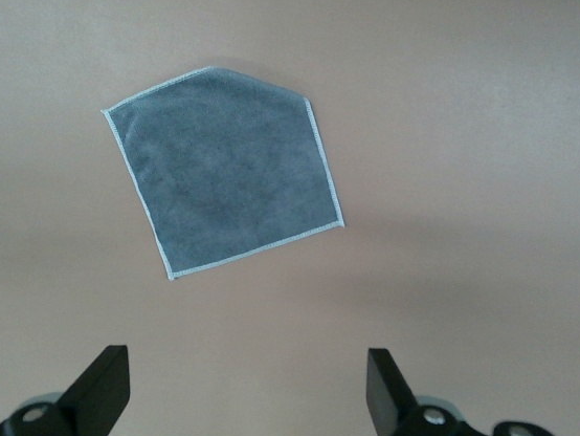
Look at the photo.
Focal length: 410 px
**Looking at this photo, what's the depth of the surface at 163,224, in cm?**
~51.8 cm

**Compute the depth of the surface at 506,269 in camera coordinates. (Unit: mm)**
~546 mm

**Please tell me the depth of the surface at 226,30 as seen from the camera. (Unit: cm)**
~46.6 cm

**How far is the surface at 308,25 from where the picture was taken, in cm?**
~46.7 cm

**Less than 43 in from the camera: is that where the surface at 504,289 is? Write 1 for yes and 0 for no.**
1

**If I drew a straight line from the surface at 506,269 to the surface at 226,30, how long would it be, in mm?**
~469 mm

